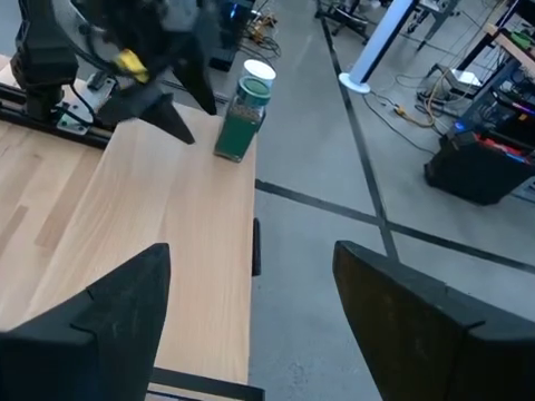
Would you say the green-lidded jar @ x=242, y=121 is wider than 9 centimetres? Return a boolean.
false

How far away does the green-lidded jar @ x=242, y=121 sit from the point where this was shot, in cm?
46.7 centimetres from the camera.

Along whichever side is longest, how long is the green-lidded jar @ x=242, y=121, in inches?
It's about 4.4 inches long.

